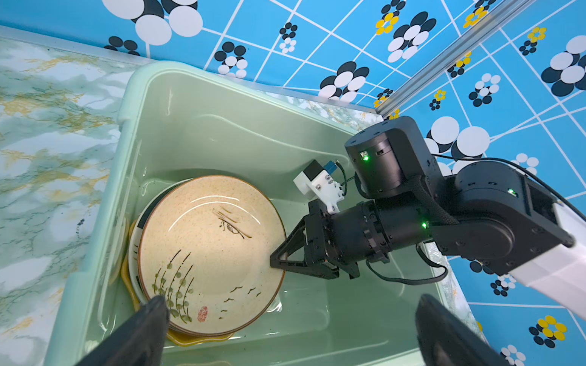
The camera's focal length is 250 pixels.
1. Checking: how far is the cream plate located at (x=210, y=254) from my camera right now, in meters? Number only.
0.333
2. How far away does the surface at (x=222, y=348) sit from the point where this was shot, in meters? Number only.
0.329
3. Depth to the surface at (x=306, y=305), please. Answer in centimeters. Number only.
43.3
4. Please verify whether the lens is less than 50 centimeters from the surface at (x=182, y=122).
yes
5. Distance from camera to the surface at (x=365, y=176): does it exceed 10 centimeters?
yes
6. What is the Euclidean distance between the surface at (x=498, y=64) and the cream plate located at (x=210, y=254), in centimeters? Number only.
81.5
